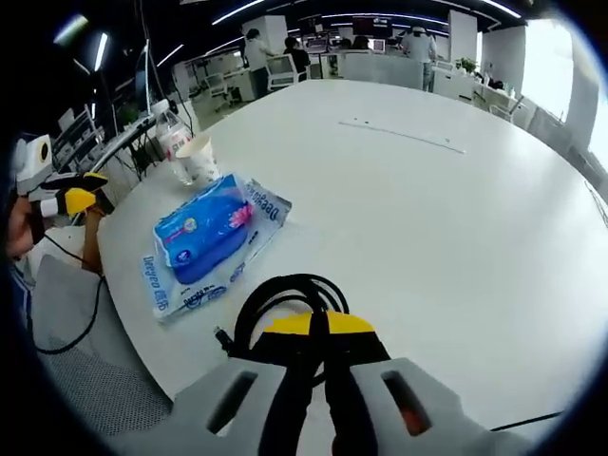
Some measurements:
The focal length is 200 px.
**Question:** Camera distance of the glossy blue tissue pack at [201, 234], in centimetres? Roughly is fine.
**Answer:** 22 centimetres.

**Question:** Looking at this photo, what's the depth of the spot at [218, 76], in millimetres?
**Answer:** Depth: 3268 millimetres.

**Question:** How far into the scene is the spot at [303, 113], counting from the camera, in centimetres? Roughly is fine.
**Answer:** The spot at [303, 113] sits about 50 centimetres away.

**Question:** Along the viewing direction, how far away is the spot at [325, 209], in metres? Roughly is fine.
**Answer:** It's roughly 0.25 metres from the lens.

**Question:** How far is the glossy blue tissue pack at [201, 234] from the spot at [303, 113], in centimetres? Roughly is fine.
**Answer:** I'd say 44 centimetres.

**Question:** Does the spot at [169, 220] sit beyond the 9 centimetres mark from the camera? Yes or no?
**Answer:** yes

